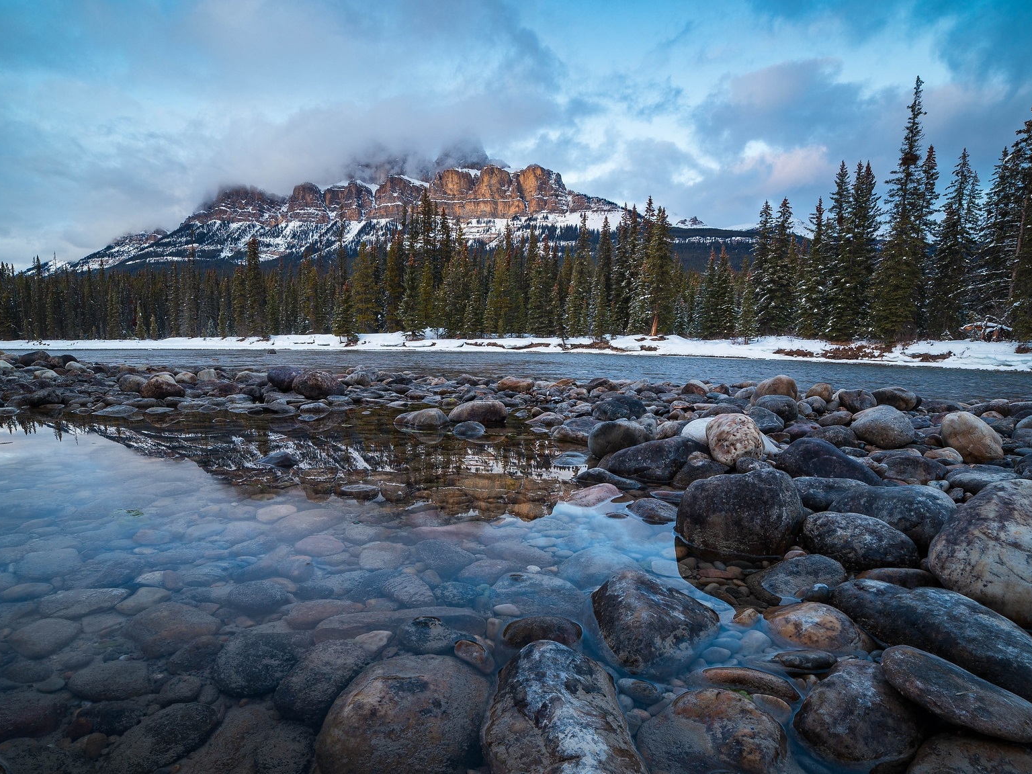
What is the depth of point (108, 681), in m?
2.266
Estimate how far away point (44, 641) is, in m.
2.562
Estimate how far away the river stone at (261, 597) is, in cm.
303.3
